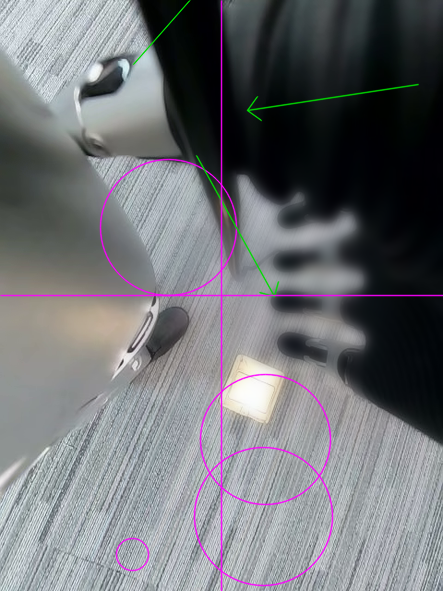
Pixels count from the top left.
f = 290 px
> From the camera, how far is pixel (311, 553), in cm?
54.4 cm
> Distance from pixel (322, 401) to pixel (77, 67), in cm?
83.6 cm
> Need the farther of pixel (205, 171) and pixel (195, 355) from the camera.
pixel (195, 355)
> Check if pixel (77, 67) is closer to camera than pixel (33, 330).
no
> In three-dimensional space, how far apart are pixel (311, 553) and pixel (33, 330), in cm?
70.7 cm
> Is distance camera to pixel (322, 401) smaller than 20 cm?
no
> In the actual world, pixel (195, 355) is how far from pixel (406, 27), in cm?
54.8 cm
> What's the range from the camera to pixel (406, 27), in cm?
4.2 cm
